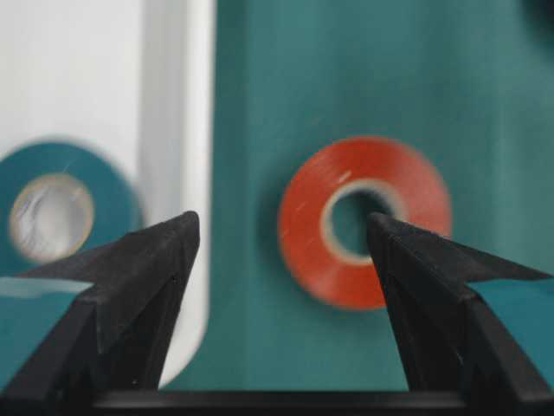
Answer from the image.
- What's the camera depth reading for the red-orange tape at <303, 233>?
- About 246mm.
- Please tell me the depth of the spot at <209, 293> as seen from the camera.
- About 262mm.
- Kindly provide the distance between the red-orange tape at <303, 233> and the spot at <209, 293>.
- About 55mm.
